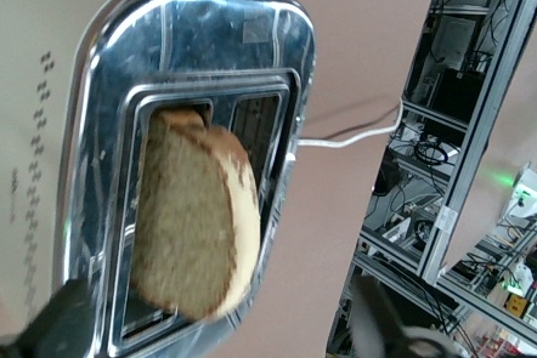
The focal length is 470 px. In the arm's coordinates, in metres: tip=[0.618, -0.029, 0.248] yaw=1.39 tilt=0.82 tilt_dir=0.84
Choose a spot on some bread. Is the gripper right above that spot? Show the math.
Bread: pixel (196, 226)
Where the gripper would land: (119, 194)
Error right in the picture ≈ 0.022 m
Error up in the picture ≈ -0.017 m
Picture right, in the arm's axes = (cos(yaw), sin(yaw)) = (cos(1.39), sin(1.39)) = (0.180, 0.984)
Picture up, in the arm's axes = (-sin(yaw), cos(yaw)) = (-0.984, 0.180)
Move = error right · picture right + error up · picture up = 0.022 · (0.180, 0.984) + (-0.017) · (-0.984, 0.180) = (0.021, 0.019) m
Target = tip + move = (0.618, -0.029) + (0.021, 0.019) = (0.639, -0.010) m
Length of the move = √(0.021² + 0.019²) = 0.028 m
Lined up (within 0.02 m)? 0.028 ≥ 0.02, so no
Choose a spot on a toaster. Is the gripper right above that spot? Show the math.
Toaster: pixel (13, 129)
Where the gripper would land: (119, 194)
Error right in the picture ≈ -0.021 m
Error up in the picture ≈ 0.015 m
Picture right, in the arm's axes = (cos(yaw), sin(yaw)) = (cos(1.39), sin(1.39)) = (0.180, 0.984)
Picture up, in the arm's axes = (-sin(yaw), cos(yaw)) = (-0.984, 0.180)
Move = error right · picture right + error up · picture up = -0.021 · (0.180, 0.984) + 0.015 · (-0.984, 0.180) = (-0.019, -0.018) m
Target = tip + move = (0.618, -0.029) + (-0.019, -0.018) = (0.599, -0.047) m
Length of the move = √((-0.019)² + (-0.018)²) = 0.026 m
Lined up (within 0.02 m)? 0.026 ≥ 0.02, so no
